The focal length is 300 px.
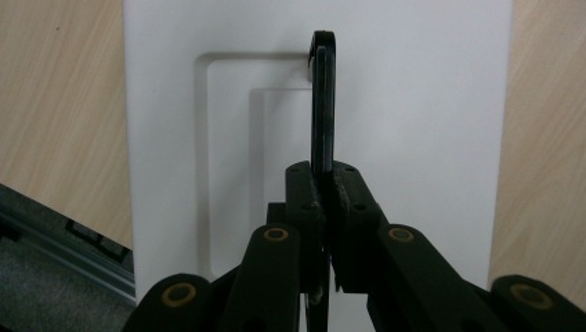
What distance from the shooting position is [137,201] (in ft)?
0.45

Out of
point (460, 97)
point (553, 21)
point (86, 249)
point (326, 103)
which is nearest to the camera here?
point (326, 103)

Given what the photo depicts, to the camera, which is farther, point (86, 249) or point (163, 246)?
point (86, 249)

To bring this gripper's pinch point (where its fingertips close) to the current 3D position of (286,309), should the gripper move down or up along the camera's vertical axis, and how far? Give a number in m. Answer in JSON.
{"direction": "down", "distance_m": 0.017}

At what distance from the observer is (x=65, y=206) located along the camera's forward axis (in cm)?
22.5

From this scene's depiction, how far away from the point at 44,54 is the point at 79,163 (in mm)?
81

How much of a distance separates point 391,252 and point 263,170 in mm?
83

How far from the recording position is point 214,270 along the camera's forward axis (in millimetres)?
154

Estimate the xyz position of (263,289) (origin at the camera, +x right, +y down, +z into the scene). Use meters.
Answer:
(-0.006, 0.023, 0.055)

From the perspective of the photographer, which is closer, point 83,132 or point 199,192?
point 199,192

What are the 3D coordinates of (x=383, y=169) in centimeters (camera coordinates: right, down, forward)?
(4.1, 0.1, 13.5)

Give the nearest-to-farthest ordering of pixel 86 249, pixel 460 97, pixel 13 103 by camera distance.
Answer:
1. pixel 460 97
2. pixel 13 103
3. pixel 86 249

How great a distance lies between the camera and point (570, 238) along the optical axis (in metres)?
0.21

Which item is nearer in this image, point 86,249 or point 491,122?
point 491,122

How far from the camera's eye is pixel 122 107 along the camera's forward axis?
8.41 inches

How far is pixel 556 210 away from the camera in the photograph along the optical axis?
0.21m

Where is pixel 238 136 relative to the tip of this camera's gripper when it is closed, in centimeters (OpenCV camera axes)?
(-3.4, -2.1, 2.2)

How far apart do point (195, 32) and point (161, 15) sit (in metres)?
0.01

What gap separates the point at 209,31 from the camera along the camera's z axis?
121 millimetres

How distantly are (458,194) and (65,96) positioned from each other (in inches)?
10.25

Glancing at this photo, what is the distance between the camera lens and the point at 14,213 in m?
0.94

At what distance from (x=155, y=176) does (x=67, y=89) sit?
0.469 ft

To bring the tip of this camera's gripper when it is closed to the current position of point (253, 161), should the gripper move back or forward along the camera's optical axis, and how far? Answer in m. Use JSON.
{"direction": "forward", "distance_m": 0.024}

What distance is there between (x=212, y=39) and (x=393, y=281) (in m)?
0.11

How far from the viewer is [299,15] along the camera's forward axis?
120 mm

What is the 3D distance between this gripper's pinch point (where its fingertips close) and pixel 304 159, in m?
0.03

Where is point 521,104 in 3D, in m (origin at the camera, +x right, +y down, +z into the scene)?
(0.156, -0.042, 0.203)
